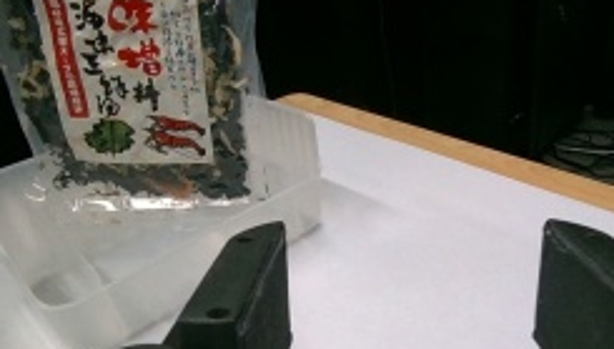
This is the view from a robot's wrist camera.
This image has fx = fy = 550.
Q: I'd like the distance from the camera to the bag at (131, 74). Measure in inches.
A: 15.0 inches
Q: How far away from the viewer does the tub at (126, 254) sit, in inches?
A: 18.5 inches
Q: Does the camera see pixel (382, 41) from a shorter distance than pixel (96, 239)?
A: no
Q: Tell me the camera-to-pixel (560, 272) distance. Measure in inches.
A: 3.4 inches
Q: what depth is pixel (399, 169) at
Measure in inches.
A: 20.8 inches
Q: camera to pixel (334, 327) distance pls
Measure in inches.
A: 13.8 inches
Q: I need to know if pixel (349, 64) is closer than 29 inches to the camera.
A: no
